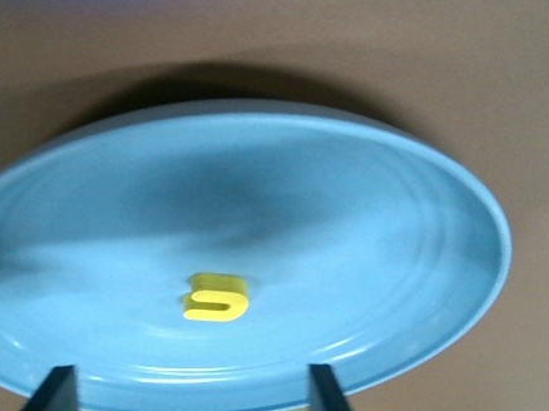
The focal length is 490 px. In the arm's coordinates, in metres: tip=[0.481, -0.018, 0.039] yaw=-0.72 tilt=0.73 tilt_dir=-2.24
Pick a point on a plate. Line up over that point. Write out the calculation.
Plate: pixel (324, 213)
Spot straight below the gripper: (192, 295)
Offset right in the picture ≈ 0.047 m
Offset up in the picture ≈ 0.037 m
Picture right, in the arm's axes = (cos(yaw), sin(yaw)) = (cos(-0.72), sin(-0.72)) = (0.752, -0.659)
Picture up, in the arm's axes = (-sin(yaw), cos(yaw)) = (0.659, 0.752)
Move = offset right · picture right + offset up · picture up = 0.047 · (0.752, -0.659) + 0.037 · (0.659, 0.752) = (0.060, -0.003) m
Goal = tip + move = (0.481, -0.018) + (0.060, -0.003) = (0.541, -0.021) m
Distance to move = √(0.060² + (-0.003)²) = 0.060 m
Lined up before moving (within 0.02 m)? 0.060 ≥ 0.02, so no
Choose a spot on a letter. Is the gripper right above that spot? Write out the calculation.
Letter: pixel (217, 298)
Spot straight below the gripper: (192, 295)
Offset right in the picture ≈ 0.009 m
Offset up in the picture ≈ -0.001 m
Picture right, in the arm's axes = (cos(yaw), sin(yaw)) = (cos(-0.72), sin(-0.72)) = (0.752, -0.659)
Picture up, in the arm's axes = (-sin(yaw), cos(yaw)) = (0.659, 0.752)
Move = offset right · picture right + offset up · picture up = 0.009 · (0.752, -0.659) + (-0.001) · (0.659, 0.752) = (0.006, -0.007) m
Goal = tip + move = (0.481, -0.018) + (0.006, -0.007) = (0.487, -0.025) m
Distance to move = √(0.006² + (-0.007)²) = 0.009 m
Lined up (within 0.02 m)? 0.009 < 0.02, so yes
